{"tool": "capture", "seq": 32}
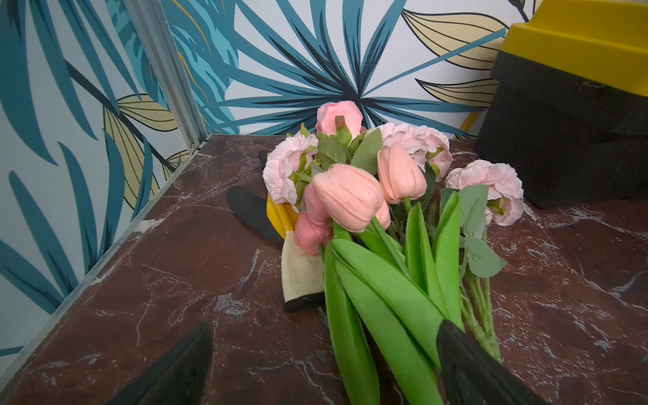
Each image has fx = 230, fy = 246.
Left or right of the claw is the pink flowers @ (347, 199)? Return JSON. {"answer": "right"}
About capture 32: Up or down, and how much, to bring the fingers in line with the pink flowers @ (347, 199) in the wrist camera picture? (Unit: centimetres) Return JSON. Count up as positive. {"up_cm": 3}
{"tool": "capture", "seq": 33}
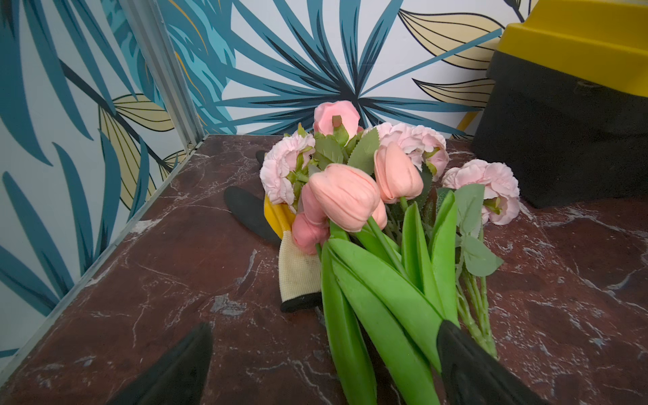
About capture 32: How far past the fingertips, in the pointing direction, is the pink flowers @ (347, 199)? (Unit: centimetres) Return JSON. {"answer_cm": 6}
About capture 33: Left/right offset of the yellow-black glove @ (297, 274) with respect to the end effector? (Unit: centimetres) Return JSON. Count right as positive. {"right_cm": -2}
